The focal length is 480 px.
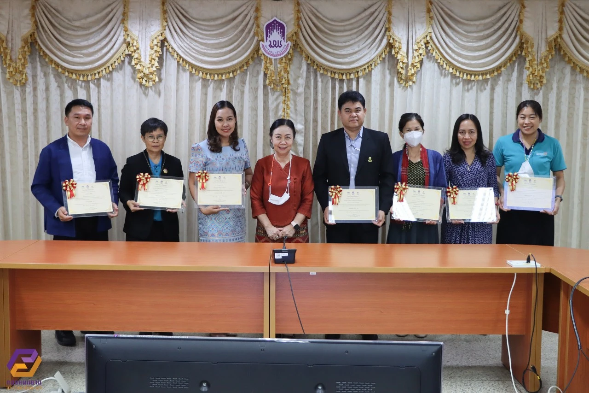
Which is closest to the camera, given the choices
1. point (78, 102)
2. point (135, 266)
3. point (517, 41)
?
point (135, 266)

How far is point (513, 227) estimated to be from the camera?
3.46m

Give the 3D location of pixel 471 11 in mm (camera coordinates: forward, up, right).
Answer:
(3875, 1498, 1436)

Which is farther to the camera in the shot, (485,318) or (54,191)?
(54,191)

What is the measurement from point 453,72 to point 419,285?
221cm

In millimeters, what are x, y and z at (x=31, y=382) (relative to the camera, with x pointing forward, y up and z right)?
(2533, -982, -1394)

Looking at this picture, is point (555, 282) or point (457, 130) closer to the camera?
point (555, 282)

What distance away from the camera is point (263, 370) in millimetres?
852

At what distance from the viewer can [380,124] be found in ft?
13.2

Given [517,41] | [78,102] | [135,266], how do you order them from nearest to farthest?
[135,266]
[78,102]
[517,41]

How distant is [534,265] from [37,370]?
2698 mm

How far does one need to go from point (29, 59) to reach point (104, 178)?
1.55 meters

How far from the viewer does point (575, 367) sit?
2.16 m

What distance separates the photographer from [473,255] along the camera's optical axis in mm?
2527

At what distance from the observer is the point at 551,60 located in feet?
13.0

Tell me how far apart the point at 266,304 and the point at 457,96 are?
8.55 ft

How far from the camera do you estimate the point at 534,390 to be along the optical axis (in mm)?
2455

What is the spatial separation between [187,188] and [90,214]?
1.20 metres

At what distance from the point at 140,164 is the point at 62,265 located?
112 cm

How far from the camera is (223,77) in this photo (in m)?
3.92

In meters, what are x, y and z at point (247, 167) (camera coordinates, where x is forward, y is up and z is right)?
(3.39, 0.20, -0.33)

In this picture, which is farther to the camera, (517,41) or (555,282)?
(517,41)

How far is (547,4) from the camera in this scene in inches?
150
